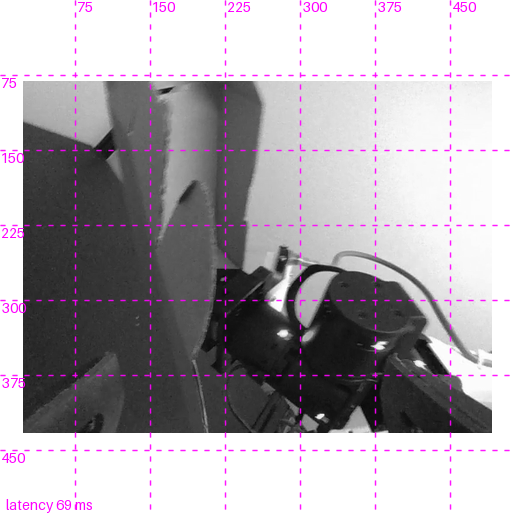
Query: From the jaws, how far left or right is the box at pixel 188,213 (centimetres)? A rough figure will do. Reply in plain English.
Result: Roughly 2cm left.
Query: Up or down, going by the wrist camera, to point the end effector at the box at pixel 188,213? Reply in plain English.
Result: It's up.
